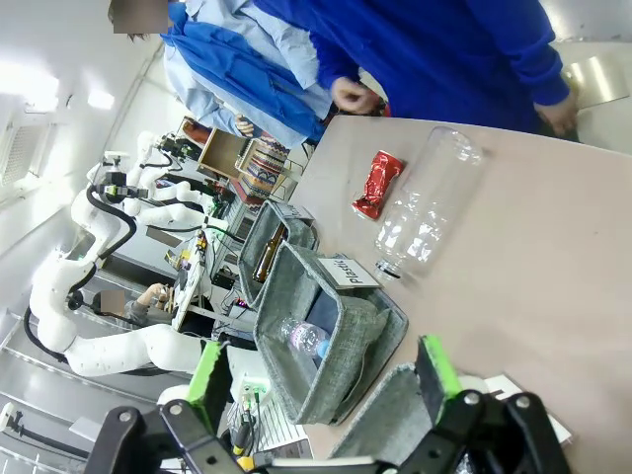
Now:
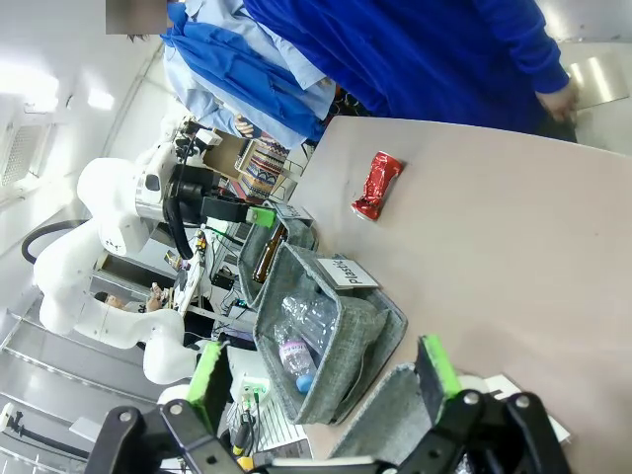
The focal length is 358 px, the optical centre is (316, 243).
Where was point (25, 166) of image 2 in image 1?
[25, 166]
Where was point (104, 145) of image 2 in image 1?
[104, 145]
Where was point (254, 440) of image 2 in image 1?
[254, 440]
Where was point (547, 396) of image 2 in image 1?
[548, 396]
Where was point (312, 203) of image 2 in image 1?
[313, 203]
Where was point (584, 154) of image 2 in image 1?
[585, 154]
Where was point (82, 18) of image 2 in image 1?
[82, 17]
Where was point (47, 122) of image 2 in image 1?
[48, 122]
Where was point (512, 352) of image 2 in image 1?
[513, 352]
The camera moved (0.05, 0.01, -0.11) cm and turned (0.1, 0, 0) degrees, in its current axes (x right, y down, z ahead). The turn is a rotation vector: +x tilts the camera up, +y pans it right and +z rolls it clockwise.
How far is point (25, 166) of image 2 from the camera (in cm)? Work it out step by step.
Match in image 1: (25, 166)
Lens distortion: too large to triangulate
Depth: about 224.1 cm
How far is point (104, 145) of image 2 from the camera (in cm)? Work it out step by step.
Match in image 1: (104, 145)
Lens distortion: too large to triangulate
Depth: about 422.6 cm
